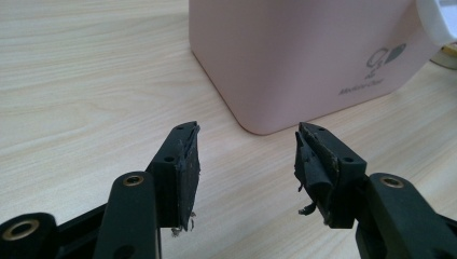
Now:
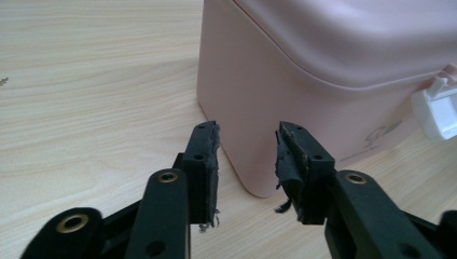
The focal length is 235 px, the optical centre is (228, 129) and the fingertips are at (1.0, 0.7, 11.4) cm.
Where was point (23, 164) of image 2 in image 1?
[9, 106]
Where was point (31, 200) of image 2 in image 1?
[19, 137]
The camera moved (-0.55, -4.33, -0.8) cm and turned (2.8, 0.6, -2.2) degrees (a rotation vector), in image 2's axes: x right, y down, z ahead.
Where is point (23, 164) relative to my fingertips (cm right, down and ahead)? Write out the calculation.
Same point in image 1: (9, 106)
Lens distortion: small
Corrected for the turn = (9, 106) rotated by (-2.8, -0.6, 2.2) degrees = (6, 109)
Parallax in y = 109 - 164 = -55 px
Pixels from centre = 109 - 129 = -20 px
Depth = (focal length * move down - pixels from centre * move ahead) / parallax = (235 * (-4.33) - (-20) * (-0.8)) / (-55) = (-1017.55 - 16) / (-55) = -1033.55 / (-55) = 18.8 cm
Right of the camera ≈ -16.6 cm
Down from the camera ≈ 2.8 cm
Offset = (right, down, depth) - fingertips = (-16.6, 2.8, 18.8) - (1.0, 0.7, 11.4) = (-17.6, 2.1, 7.4) cm
Between the fingers? no
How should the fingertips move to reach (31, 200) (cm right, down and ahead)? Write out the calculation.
Same point in image 1: (19, 137)
Lens distortion: small
Corrected for the turn = (19, 137) rotated by (-2.8, -0.6, 2.2) degrees = (14, 140)
Parallax in y = 140 - 200 = -60 px
Pixels from centre = 140 - 129 = 11 px
Depth = (focal length * move down - pixels from centre * move ahead) / parallax = (235 * (-4.33) - 11 * (-0.8)) / (-60) = (-1017.55 - (-8.8)) / (-60) = -1008.75 / (-60) = 16.8 cm
Right of the camera = (x - centre x) * depth / focal length = (31 - 228) * 16.8 / 235 = -14.1 cm
Down from the camera = (y - centre y) * depth / focal length = (200 - 129) * 16.8 / 235 = 5.1 cm
Offset = (right, down, depth) - fingertips = (-14.1, 5.1, 16.8) - (1.0, 0.7, 11.4) = (-15.1, 4.4, 5.4) cm
Between the fingers? no
